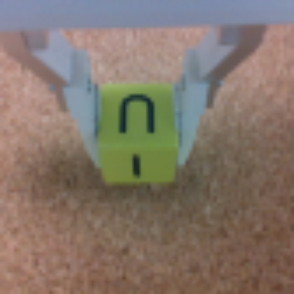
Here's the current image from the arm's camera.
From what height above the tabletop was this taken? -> The camera is at 0.182 m.
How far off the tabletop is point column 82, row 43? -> Its height is 0.000 m.
